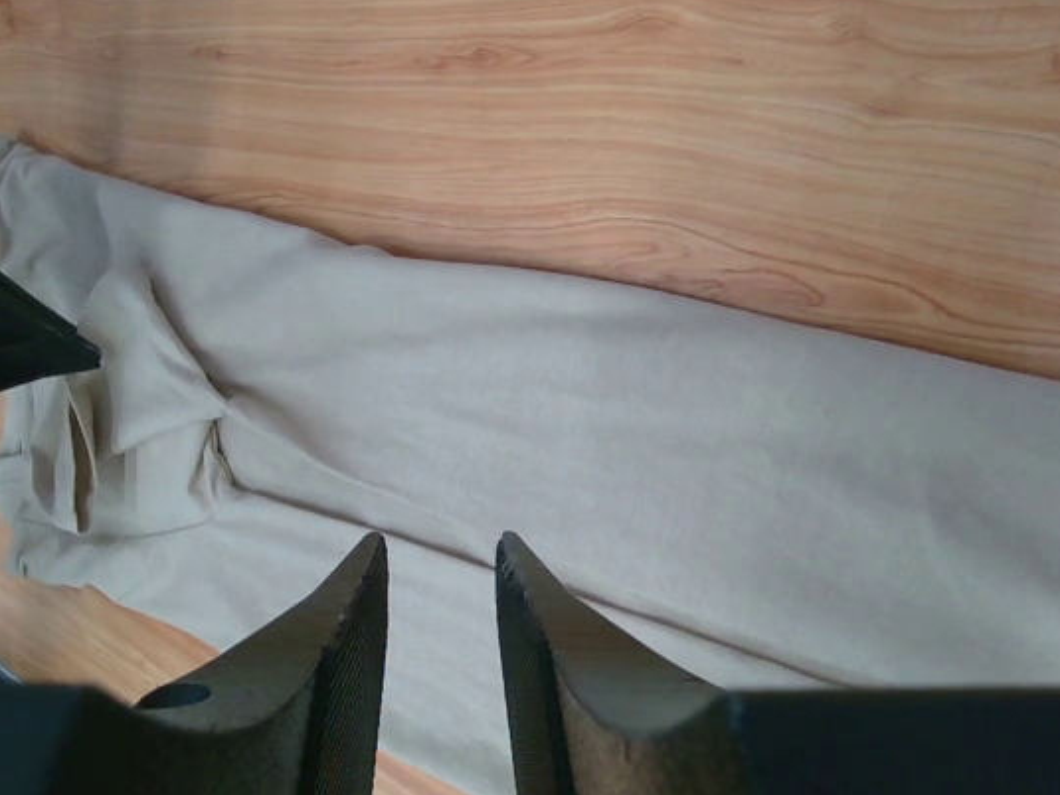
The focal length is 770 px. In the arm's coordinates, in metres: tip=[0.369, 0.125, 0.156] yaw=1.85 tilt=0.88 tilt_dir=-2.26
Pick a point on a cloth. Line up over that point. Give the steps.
Cloth: at (797, 507)
Going straight down, the gripper lands at: (672, 447)
Offset right in the picture: about 0.041 m
Offset up in the picture: about -0.015 m
Picture right, in the arm's axes = (cos(yaw), sin(yaw)) = (cos(1.85), sin(1.85)) = (-0.276, 0.961)
Picture up, in the arm's axes = (-sin(yaw), cos(yaw)) = (-0.961, -0.276)
Move = offset right * picture right + offset up * picture up = 0.041 * (-0.276, 0.961) + (-0.015) * (-0.961, -0.276) = (0.003, 0.044) m
Goal = tip + move = (0.369, 0.125) + (0.003, 0.044) = (0.372, 0.169) m
Distance to move = sqrt(0.003^2 + 0.044^2) = 0.044 m
Lined up before the move (within 0.02 m)? 0.044 >= 0.02, so no
